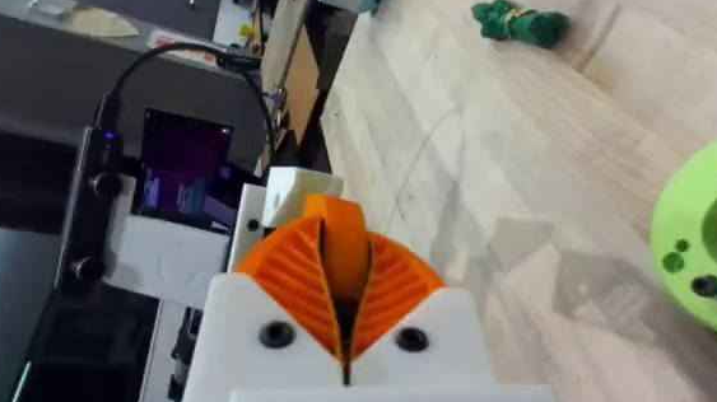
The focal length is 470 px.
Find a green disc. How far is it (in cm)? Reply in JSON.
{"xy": [693, 216], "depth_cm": 20.9}
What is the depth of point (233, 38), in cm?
583.4
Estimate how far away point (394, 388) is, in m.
0.109
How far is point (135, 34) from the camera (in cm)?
316.8
